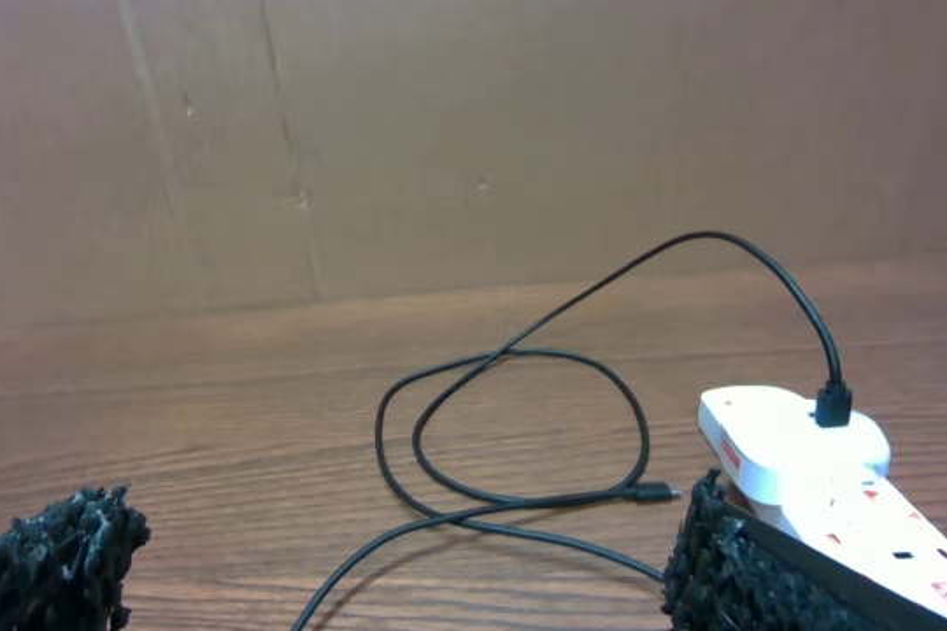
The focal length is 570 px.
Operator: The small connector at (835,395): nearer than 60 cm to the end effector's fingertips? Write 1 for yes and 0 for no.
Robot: 1
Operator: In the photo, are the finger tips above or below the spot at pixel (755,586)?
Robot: above
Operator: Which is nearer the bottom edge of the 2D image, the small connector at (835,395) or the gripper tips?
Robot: the gripper tips
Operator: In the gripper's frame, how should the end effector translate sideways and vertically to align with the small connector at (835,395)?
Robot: right 20.7 cm and down 7.9 cm
